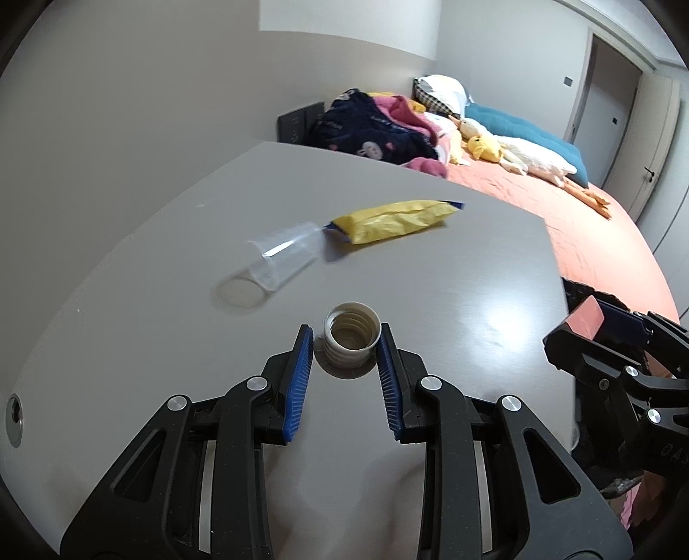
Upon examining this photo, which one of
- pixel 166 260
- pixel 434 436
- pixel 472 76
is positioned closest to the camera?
pixel 434 436

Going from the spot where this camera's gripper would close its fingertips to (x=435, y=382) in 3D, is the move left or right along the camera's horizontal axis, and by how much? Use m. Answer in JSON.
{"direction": "right", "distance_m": 0.029}

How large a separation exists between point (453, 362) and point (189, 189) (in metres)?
0.381

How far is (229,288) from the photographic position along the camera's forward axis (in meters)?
0.208

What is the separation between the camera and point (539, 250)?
26.8cm

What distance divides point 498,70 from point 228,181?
2897mm

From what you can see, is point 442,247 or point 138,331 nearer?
point 138,331

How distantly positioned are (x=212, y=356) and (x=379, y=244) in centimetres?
17.6

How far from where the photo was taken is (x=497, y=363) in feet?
0.563

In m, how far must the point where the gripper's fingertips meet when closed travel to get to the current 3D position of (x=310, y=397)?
0.054

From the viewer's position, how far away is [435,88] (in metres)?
1.358

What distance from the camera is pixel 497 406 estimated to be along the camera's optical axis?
64mm

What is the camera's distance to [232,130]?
354mm

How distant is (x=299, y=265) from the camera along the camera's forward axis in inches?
9.00

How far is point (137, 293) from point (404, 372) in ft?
0.806

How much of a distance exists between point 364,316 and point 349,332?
0.47 inches

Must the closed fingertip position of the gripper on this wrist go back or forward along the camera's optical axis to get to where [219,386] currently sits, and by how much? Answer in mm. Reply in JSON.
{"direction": "forward", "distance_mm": 21}

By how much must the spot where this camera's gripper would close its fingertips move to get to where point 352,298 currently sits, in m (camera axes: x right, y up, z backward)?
(0.005, 0.015, -0.077)

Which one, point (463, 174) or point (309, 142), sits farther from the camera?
point (463, 174)

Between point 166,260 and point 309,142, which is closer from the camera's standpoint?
point 166,260

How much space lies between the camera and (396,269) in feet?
0.760

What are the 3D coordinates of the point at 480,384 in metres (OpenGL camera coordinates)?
(0.096, -0.079, -0.161)

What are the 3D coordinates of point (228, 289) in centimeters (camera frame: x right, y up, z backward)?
(-9.9, -1.3, -20.8)

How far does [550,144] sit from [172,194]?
2035mm

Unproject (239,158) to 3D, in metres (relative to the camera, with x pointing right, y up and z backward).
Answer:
(-0.177, 0.190, -0.385)

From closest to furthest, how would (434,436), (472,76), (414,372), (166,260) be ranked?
(434,436) < (414,372) < (166,260) < (472,76)

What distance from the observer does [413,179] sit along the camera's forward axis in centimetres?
35.0
